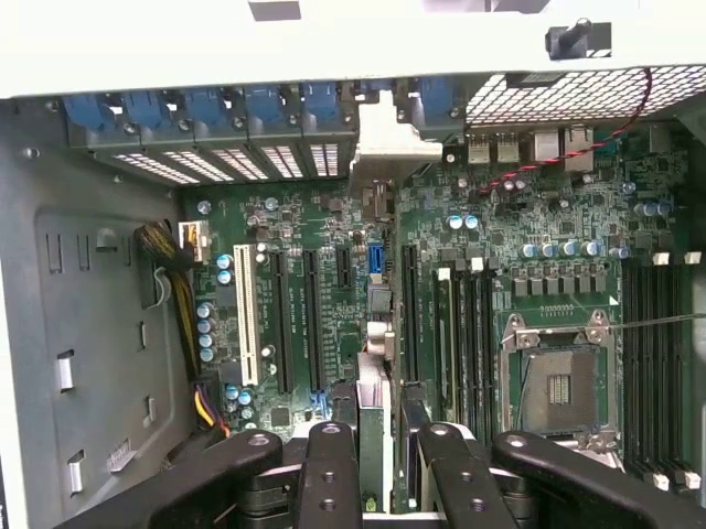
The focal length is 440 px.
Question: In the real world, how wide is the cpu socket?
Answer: 7.7 cm

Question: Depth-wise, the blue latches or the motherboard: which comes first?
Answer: the blue latches

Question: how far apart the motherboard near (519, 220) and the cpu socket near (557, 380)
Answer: 10.7 cm

